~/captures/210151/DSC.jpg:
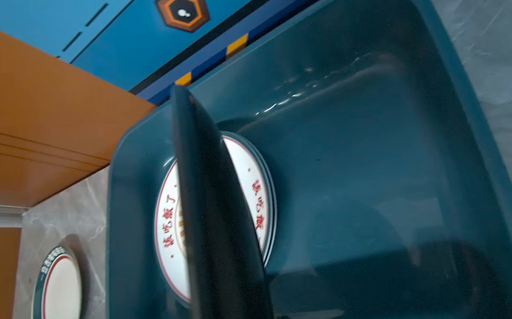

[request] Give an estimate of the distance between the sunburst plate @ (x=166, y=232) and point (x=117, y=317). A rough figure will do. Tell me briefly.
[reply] Straight-line distance, the sunburst plate @ (x=166, y=232) to point (x=117, y=317): 4 inches.
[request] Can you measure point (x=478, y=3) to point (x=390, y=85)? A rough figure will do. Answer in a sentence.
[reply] Point (x=390, y=85) lies at a distance from point (x=478, y=3) of about 3 inches.
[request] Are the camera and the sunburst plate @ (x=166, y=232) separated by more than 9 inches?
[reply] yes
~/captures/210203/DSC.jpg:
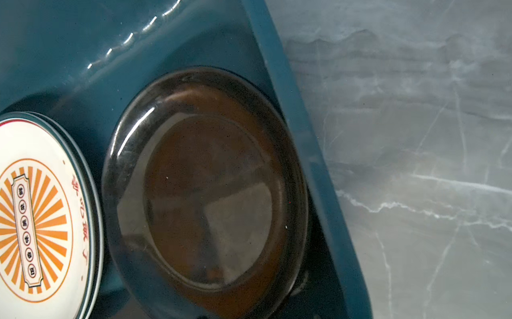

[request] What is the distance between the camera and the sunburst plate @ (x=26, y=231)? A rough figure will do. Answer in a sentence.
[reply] In camera coordinates, the sunburst plate @ (x=26, y=231) has a depth of 9 inches.
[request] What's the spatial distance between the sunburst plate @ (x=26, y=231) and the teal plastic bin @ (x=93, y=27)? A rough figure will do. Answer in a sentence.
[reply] The distance separating the sunburst plate @ (x=26, y=231) and the teal plastic bin @ (x=93, y=27) is roughly 6 inches.
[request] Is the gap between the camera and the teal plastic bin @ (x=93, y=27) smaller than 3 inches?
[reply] no
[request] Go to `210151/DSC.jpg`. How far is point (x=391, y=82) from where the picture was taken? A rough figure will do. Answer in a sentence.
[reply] The image puts point (x=391, y=82) at a depth of 9 inches.
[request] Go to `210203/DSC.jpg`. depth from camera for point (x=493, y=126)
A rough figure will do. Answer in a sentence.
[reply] Along the camera's viewing axis, point (x=493, y=126) is 5 inches out.
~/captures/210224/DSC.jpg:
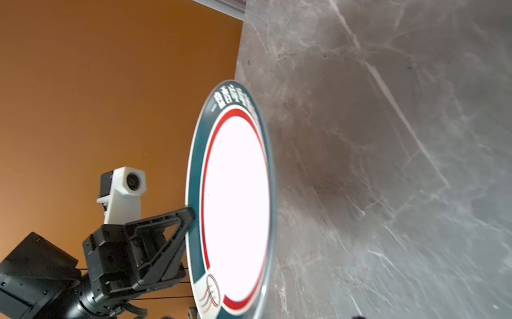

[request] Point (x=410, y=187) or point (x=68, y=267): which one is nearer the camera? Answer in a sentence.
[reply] Looking at point (x=410, y=187) and point (x=68, y=267), the camera sits closer to point (x=410, y=187).
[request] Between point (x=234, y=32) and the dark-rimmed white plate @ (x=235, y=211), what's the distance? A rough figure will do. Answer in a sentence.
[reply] Point (x=234, y=32) and the dark-rimmed white plate @ (x=235, y=211) are 22 inches apart.
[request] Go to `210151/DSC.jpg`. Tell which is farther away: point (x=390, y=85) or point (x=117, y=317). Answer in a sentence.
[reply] Looking at point (x=390, y=85) and point (x=117, y=317), the one further back is point (x=117, y=317).
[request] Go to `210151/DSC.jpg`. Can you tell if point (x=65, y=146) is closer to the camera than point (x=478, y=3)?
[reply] no
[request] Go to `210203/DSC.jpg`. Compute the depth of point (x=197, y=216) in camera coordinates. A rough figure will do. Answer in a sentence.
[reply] Point (x=197, y=216) has a depth from the camera of 6 inches.
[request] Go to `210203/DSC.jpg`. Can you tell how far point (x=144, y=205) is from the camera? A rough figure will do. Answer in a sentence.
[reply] Point (x=144, y=205) has a depth from the camera of 7 inches.
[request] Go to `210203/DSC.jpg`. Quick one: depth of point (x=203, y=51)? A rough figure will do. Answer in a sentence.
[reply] The image puts point (x=203, y=51) at a depth of 7 inches.
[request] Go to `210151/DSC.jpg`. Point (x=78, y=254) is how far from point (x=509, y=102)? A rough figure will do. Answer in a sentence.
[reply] The direct distance between point (x=509, y=102) and point (x=78, y=254) works out to 24 inches.
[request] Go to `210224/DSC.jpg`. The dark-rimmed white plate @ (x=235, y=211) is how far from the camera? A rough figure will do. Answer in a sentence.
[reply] From the lens, the dark-rimmed white plate @ (x=235, y=211) is about 8 inches away.
